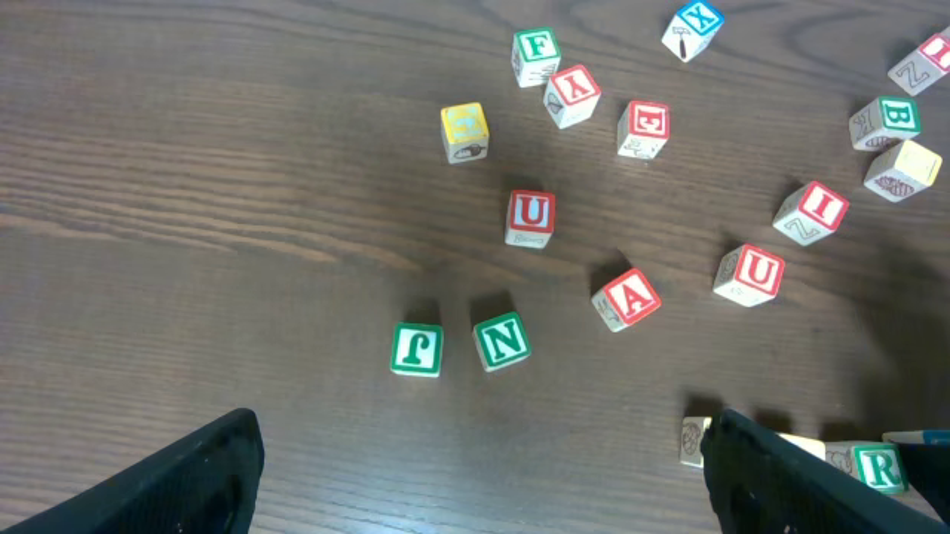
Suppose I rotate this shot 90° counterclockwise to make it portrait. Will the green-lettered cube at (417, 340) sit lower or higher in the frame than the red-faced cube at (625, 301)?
lower
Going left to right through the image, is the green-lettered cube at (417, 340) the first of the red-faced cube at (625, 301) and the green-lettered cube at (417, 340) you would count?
yes
